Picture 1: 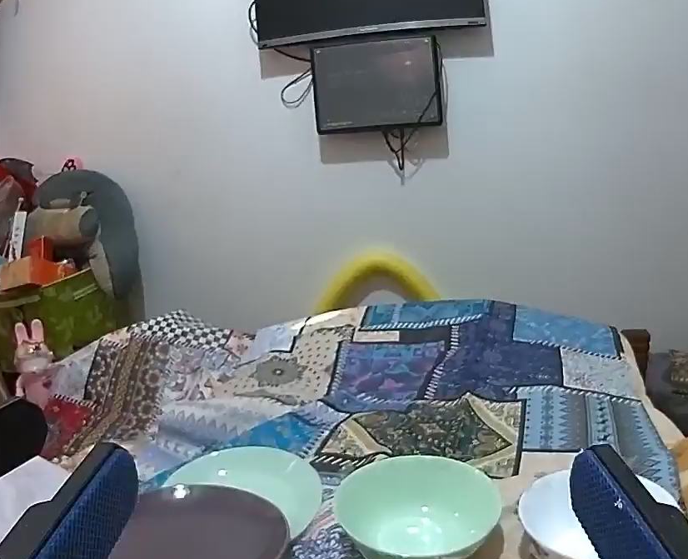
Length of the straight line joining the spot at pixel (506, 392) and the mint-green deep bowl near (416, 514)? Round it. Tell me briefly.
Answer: Around 1 foot, point to point.
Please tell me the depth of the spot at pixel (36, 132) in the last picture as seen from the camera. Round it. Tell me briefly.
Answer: Roughly 6 feet.
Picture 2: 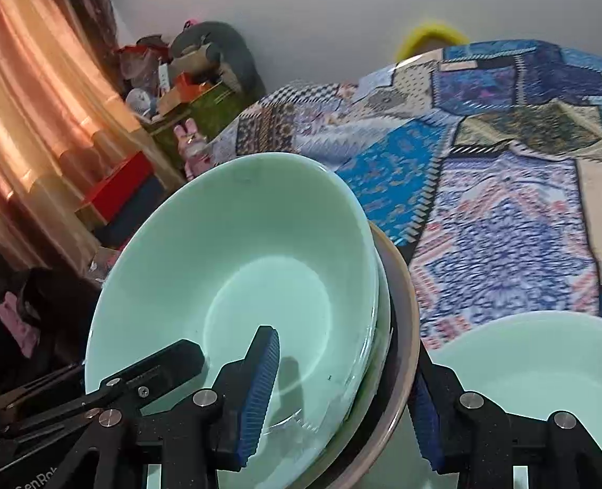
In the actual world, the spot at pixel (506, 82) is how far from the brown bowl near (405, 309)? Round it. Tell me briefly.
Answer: 2 feet or so.
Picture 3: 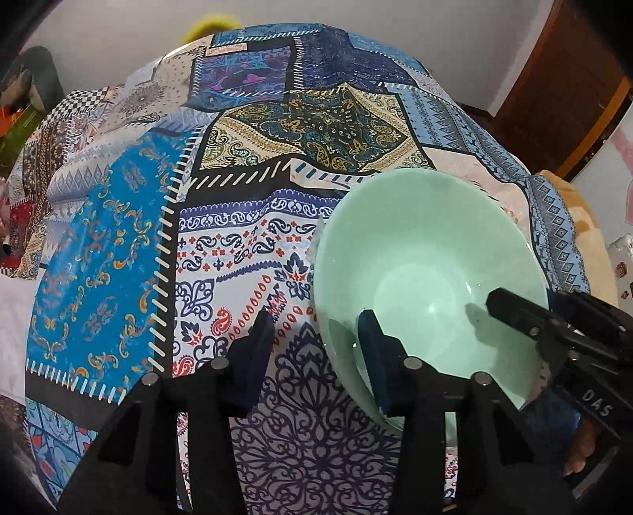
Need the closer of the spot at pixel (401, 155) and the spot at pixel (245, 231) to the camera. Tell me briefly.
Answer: The spot at pixel (245, 231) sits closer.
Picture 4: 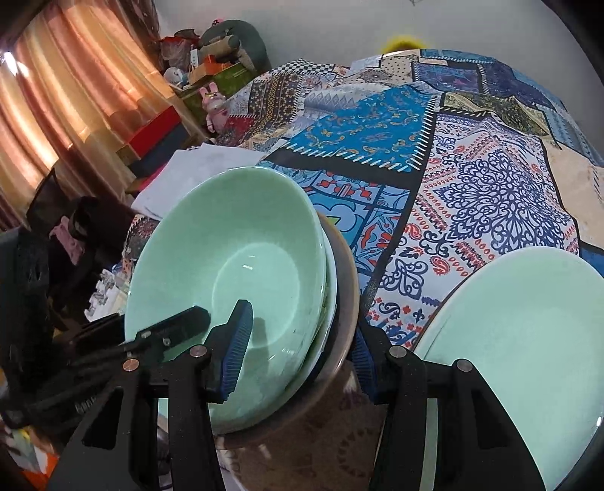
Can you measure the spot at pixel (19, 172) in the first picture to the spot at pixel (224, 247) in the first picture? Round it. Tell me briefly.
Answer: It's about 3 feet.
